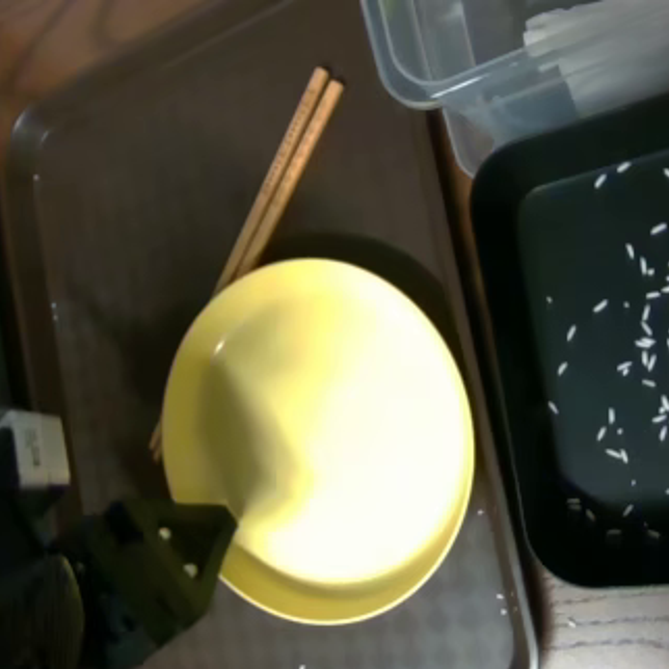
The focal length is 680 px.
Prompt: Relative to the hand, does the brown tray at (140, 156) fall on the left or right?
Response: left

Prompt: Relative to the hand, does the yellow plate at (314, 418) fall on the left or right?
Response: left

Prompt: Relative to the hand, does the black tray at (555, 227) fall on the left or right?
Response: right

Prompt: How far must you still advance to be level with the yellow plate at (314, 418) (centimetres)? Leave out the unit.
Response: 24.7

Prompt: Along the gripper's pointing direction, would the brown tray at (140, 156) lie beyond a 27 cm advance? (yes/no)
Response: yes

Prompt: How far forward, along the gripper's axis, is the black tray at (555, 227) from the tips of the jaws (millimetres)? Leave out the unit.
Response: 243

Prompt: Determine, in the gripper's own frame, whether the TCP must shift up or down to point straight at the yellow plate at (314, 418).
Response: down

